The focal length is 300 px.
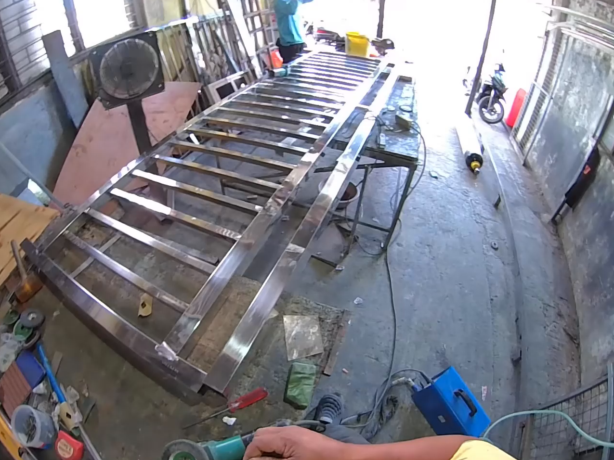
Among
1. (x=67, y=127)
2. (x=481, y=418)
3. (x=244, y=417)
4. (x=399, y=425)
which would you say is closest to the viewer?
(x=244, y=417)

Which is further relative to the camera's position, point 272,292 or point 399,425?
point 399,425

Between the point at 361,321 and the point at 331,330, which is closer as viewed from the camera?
the point at 331,330

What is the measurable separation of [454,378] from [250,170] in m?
1.709

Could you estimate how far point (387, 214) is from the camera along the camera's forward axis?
6.717 ft

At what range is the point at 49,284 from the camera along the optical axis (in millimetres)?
695

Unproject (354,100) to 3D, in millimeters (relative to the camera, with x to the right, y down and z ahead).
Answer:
(270, -699, 1492)

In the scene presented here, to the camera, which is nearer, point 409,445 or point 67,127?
point 409,445

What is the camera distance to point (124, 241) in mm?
841

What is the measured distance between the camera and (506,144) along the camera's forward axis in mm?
3098

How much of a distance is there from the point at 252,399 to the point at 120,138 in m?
1.932

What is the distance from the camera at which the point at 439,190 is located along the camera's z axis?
2.303 metres

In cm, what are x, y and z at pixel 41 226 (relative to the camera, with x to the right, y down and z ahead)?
(-157.8, -4.2, 124.6)

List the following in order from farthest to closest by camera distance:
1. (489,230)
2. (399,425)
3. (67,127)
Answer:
(489,230), (67,127), (399,425)

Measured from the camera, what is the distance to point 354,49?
2.320m

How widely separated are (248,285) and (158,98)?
192.4 centimetres

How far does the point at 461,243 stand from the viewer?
1.914 meters

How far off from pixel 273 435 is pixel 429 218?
2.018 metres

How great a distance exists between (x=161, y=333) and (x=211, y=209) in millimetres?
1392

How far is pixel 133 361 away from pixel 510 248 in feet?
8.047

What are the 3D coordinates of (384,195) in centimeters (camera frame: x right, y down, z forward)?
(57.7, -26.0, 215.0)

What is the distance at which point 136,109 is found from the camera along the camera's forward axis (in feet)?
4.544

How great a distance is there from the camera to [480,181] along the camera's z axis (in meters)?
2.526
